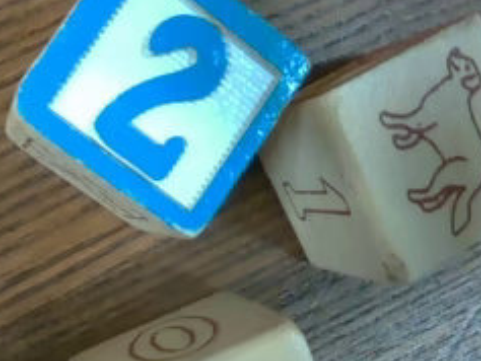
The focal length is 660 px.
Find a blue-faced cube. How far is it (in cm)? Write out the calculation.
Position in the image: (163, 78)
Endpoints: (63, 22), (253, 157)
Span in pixels = sqrt((253 - 63)^2 + (157 - 22)^2) = 233 px
Real span ≈ 3.0 cm
Distance from the camera = focal length * real span / span in pixels = 660 * 3.0 / 233 = 8.5 cm
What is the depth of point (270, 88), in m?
0.087
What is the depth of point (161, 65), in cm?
8.4
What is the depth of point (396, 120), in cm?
9.2
